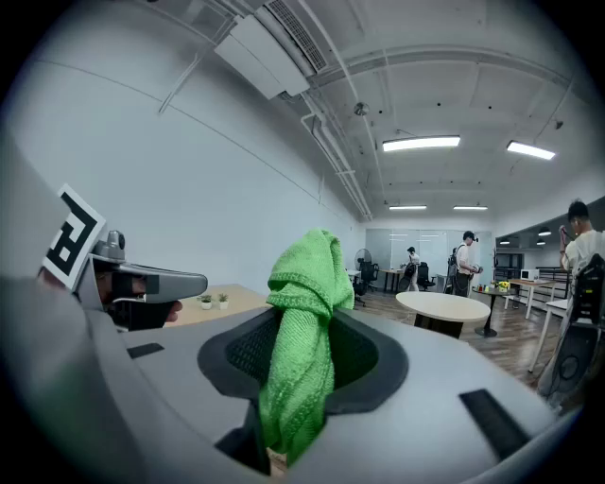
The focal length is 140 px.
Check which of the green cloth at x=305, y=311 and the spot at pixel x=377, y=250 is farther from the camera. spot at pixel x=377, y=250
How far back from the lens is the spot at pixel x=245, y=137? Use meters. Roughly is fine. 1.4
How much distance separates the camera from the spot at pixel x=273, y=131? Use meters. Roughly is fine. 1.8
Camera distance of the spot at pixel x=335, y=283? Use meters. Roughly is fine. 0.1
